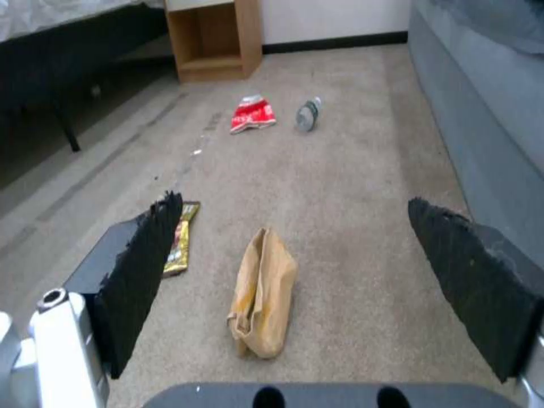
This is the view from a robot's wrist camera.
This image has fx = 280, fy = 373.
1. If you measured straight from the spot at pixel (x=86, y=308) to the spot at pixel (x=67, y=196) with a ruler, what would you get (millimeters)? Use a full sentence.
The straight-line distance between the spot at pixel (x=86, y=308) and the spot at pixel (x=67, y=196) is 965 millimeters.
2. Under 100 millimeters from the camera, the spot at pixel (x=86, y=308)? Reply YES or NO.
YES
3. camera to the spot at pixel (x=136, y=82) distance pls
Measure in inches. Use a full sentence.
The spot at pixel (x=136, y=82) has a depth from the camera of 66.1 inches.
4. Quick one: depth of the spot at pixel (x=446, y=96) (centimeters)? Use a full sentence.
From where the picture was taken, the spot at pixel (x=446, y=96) is about 74.4 centimeters away.
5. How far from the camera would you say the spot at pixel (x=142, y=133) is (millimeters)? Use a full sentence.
The camera is separated from the spot at pixel (x=142, y=133) by 1111 millimeters.
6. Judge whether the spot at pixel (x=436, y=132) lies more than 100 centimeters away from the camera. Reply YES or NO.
NO
